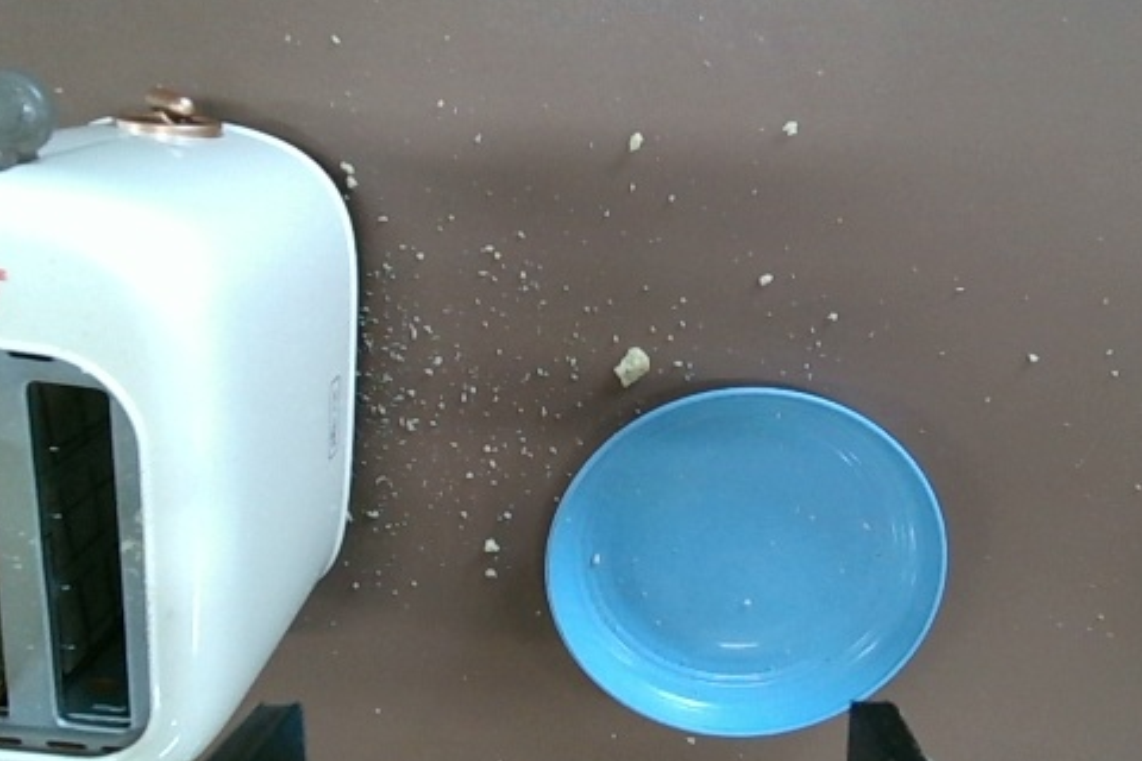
A hand reaching in from which edge of the photo is more likely to knock the blue plate at (x=750, y=543), left or right?
Answer: right
To put the toaster dead centre, is aiming the camera a bit more to the left the correct fix?
Answer: yes
If this photo were mirrored left to right, would the toaster end up on the left half?
Answer: no
